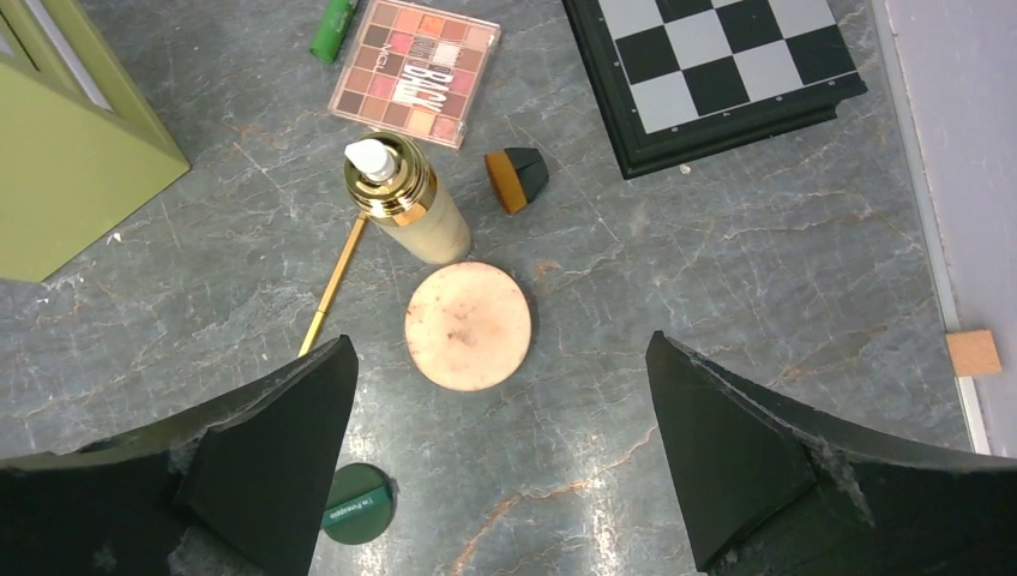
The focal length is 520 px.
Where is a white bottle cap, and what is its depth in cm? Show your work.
Position in the image: (368, 155)
Edges: (357, 141), (388, 178)
Size in pixels = √((388 - 357)² + (178 - 141)²) = 48 px
Physical size ≈ 2.0 cm
Depth = focal length × physical size / size in pixels = 520 × 2.0 / 48 = 21.7 cm
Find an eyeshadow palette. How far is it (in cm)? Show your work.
Position in the image: (421, 51)
Edges: (352, 48), (476, 90)
Size in pixels = √((476 - 352)² + (90 - 48)²) = 131 px
Physical size ≈ 10.5 cm
Depth = focal length × physical size / size in pixels = 520 × 10.5 / 131 = 41.7 cm
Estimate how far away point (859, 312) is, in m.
0.35
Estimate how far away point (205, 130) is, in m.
0.41
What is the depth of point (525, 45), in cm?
39.5
